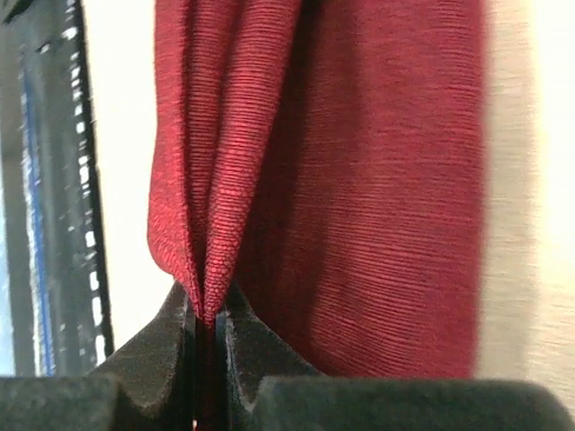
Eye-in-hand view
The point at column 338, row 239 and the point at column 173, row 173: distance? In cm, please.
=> approximately 4.4 centimeters
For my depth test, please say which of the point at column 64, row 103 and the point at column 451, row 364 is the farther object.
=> the point at column 64, row 103
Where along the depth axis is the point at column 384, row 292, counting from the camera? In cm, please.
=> approximately 12.0 centimeters
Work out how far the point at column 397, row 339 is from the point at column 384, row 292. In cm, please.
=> approximately 1.1 centimeters
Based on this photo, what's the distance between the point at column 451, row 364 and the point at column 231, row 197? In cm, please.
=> approximately 6.0 centimeters
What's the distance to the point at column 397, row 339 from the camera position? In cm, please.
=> approximately 11.9 centimeters
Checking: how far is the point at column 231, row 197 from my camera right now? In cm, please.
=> approximately 11.1 centimeters
